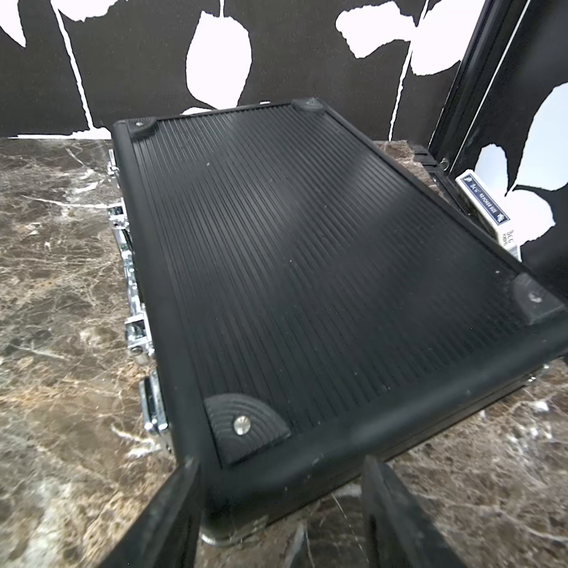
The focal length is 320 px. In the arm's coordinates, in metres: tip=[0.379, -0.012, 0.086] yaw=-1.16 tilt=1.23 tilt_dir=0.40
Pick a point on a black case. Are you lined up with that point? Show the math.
Black case: pixel (346, 320)
Going straight down, the gripper lands at: (277, 490)
Error right in the image ≈ 0.032 m
Error up in the image ≈ 0.066 m
Image right, in the arm's axes = (cos(yaw), sin(yaw)) = (cos(-1.16), sin(-1.16)) = (0.399, -0.917)
Image up, in the arm's axes = (-sin(yaw), cos(yaw)) = (0.917, 0.399)
Move = error right · image right + error up · image up = 0.032 · (0.399, -0.917) + 0.066 · (0.917, 0.399) = (0.073, -0.003) m
Goal = tip + move = (0.379, -0.012) + (0.073, -0.003) = (0.452, -0.015) m
Length of the move = √(0.073² + (-0.003)²) = 0.073 m
Lined up (within 0.02 m)? 0.073 ≥ 0.02, so no
